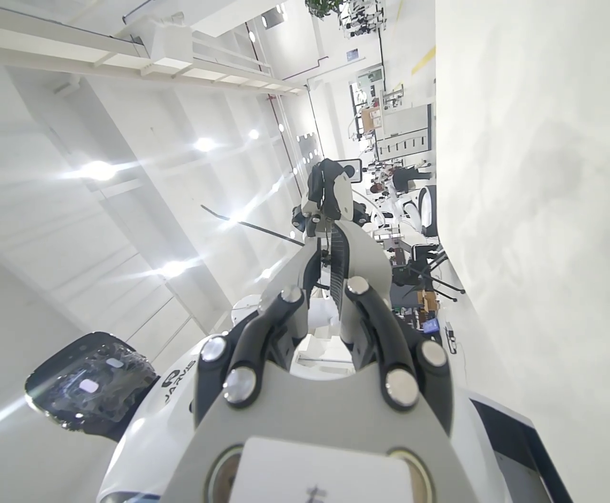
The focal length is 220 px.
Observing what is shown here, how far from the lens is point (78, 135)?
15.696ft

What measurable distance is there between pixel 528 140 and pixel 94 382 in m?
0.838

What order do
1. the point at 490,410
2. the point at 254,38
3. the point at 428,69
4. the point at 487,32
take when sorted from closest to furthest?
the point at 487,32 < the point at 490,410 < the point at 428,69 < the point at 254,38

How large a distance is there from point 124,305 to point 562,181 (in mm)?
6774

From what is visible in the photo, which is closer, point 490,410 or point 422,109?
point 490,410

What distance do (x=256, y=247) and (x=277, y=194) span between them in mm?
2399

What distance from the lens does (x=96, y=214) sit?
4.700 m

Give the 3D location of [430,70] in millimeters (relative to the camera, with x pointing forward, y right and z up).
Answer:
(2834, 1424, 2194)

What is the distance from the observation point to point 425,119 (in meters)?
3.037

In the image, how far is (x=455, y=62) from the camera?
1.077ft

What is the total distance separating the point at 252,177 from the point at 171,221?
3.099 meters

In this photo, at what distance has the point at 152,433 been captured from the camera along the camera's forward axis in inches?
13.17

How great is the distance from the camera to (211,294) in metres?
6.443

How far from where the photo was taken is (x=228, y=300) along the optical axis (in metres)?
6.742

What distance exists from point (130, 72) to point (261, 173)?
407.4 cm

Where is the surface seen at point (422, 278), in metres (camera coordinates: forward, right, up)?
(2.955, 1.383, -0.611)

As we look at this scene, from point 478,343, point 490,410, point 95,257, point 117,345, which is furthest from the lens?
point 95,257

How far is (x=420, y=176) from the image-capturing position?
3259mm

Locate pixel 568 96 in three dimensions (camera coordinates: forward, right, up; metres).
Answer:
(0.142, 0.165, 0.094)

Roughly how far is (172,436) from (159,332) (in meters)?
6.571

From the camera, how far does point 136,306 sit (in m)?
4.952

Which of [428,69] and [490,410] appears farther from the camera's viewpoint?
[428,69]

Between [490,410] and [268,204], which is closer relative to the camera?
[490,410]
